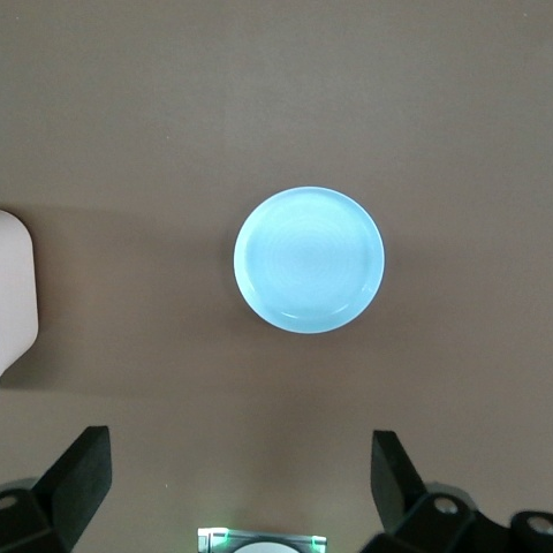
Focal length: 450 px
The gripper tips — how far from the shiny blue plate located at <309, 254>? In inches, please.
16 inches.
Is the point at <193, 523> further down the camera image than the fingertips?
Yes.
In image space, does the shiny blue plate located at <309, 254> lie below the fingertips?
No.
